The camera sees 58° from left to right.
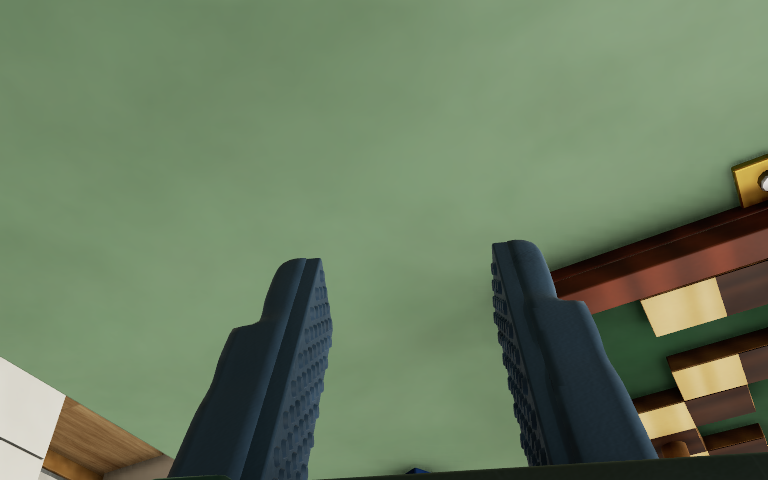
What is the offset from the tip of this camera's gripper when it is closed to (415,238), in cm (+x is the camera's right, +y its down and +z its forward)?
(0.6, -1.2, 11.3)

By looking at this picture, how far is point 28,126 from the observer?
23.3cm

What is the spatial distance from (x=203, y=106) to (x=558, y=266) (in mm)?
155

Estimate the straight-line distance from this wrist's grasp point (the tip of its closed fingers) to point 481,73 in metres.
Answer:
0.091

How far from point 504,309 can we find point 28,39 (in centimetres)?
16.8

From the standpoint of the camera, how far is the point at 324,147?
242 mm

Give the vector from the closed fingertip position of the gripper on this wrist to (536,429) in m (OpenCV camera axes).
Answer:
(0.017, 0.017, -0.059)

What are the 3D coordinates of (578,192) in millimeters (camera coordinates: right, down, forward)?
(73, -18, 260)

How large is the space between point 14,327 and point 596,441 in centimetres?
29.2

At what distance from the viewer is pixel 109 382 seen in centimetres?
34.5

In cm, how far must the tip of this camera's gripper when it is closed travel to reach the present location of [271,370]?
5.2

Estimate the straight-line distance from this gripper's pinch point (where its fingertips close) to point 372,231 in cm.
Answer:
11.1

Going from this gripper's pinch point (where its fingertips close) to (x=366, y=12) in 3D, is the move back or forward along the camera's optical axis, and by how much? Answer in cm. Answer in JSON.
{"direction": "forward", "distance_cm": 4.3}

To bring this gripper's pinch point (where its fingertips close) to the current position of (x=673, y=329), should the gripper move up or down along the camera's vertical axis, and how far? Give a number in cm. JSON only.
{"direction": "down", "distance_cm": 2.7}

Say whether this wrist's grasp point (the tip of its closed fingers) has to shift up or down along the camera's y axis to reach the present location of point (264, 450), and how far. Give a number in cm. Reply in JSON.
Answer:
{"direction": "down", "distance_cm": 2.0}

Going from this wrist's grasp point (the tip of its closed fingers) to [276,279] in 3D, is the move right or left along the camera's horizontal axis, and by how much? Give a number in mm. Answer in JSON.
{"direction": "left", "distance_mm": 29}

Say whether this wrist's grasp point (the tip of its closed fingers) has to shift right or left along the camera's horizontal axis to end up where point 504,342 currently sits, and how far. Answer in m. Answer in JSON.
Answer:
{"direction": "right", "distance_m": 0.018}

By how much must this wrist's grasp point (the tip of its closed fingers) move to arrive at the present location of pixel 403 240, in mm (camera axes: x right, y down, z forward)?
(2, -11, 113)

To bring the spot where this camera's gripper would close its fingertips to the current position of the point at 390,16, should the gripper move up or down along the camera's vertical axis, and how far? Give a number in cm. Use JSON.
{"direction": "up", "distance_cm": 7.8}

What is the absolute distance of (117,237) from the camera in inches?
10.71
